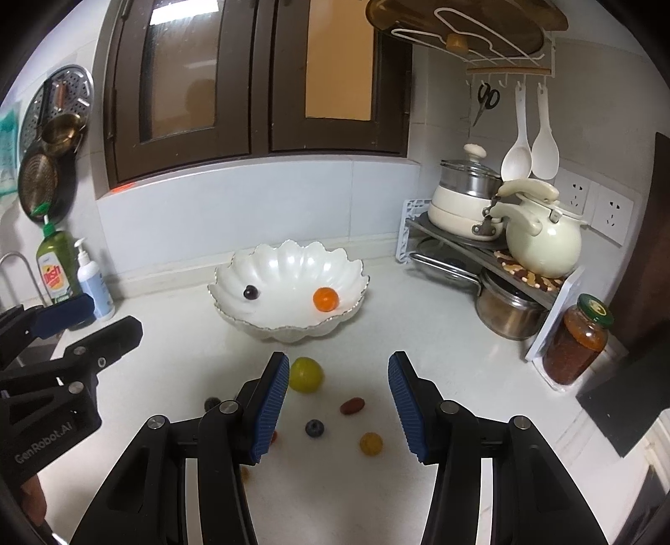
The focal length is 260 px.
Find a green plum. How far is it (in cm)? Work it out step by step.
Location: (307, 374)
Edges: (304, 394), (309, 357)
Size in the image = sqrt((309 - 304)^2 + (394 - 357)^2) = 37 px
Actual size: about 4.8 cm
Distance from the camera = focal length * actual size / size in the image = 260 * 4.8 / 37 = 33.7 cm
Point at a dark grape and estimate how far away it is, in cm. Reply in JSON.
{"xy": [250, 291], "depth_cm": 47.5}
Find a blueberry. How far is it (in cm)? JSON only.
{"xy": [314, 428], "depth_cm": 27.2}
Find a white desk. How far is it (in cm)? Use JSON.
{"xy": [419, 336], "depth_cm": 42.9}
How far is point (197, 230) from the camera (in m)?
0.489
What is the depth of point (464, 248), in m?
0.443
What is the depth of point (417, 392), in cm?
8.4
